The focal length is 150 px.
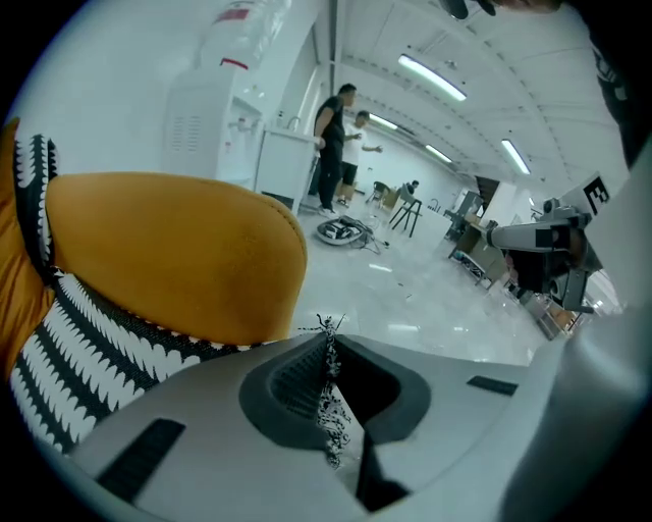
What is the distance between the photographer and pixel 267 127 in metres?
1.055

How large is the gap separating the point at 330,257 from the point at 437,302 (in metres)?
0.926

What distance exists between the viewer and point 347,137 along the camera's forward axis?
1806 mm

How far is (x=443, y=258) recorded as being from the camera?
212.2 centimetres

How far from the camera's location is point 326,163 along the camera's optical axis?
152.6 cm

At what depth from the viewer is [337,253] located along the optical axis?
1191 millimetres

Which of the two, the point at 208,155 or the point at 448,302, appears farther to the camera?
the point at 448,302

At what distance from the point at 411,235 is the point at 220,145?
107.56 inches

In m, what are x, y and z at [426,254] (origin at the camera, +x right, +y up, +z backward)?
(1.440, 0.052, -1.970)

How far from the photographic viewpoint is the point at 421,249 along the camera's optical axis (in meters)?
2.080

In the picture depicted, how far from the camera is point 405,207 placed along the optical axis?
7.703ft

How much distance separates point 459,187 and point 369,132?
12.915 feet

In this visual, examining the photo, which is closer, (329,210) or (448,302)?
(448,302)

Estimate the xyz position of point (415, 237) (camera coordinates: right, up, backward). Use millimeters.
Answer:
(1661, 390, -2606)

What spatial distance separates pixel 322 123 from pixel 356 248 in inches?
49.81

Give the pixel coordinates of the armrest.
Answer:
(174,256)

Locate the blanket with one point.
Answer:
(71, 348)

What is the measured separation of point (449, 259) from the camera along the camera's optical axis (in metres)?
2.206

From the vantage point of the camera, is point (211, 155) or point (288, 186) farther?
point (288, 186)
